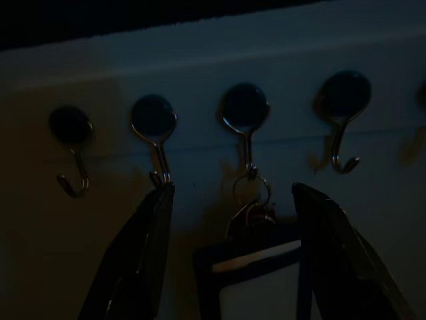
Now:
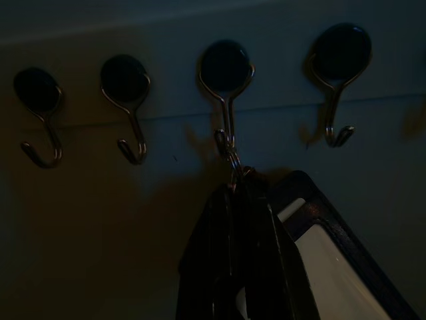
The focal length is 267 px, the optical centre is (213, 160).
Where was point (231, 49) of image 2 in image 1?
[250, 91]
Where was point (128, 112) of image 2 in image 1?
[155, 145]
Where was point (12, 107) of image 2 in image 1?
[43, 140]
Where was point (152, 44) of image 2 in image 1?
[179, 85]
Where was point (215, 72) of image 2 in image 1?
[236, 110]
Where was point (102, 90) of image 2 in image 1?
[132, 125]
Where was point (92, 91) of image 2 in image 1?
[121, 125]
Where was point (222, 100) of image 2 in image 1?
[243, 133]
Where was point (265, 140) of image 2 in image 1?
[278, 167]
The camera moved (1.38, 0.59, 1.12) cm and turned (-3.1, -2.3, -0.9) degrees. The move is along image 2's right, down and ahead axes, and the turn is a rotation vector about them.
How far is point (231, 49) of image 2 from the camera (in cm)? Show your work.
In image 1: (250, 91)
Lens distortion: small
With the camera's turn undone = (250, 91) rotated by (3.1, 2.3, 0.9) degrees = (263, 76)
Disparity in x = 263 − 231 = 32 px
Pixels from centre = 263 − 213 = 50 px
Depth = (focal length × move right − pixels from centre × move ahead) ÷ disparity = (267 × 1.38 − 50 × 1.12) ÷ 32 = (368.46 − 56) ÷ 32 = 312.46 ÷ 32 = 9.8 cm
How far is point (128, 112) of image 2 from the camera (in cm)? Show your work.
In image 1: (155, 145)
Lens distortion: small
With the camera's turn undone = (155, 145) rotated by (3.1, 2.3, 0.9) degrees = (166, 130)
Disparity in x = 166 − 128 = 38 px
Pixels from centre = 166 − 213 = -47 px
Depth = (focal length × move right − pixels from centre × move ahead) ÷ disparity = (267 × 1.38 − (-47) × 1.12) ÷ 38 = (368.46 − (-52.64)) ÷ 38 = 421.1 ÷ 38 = 11.1 cm
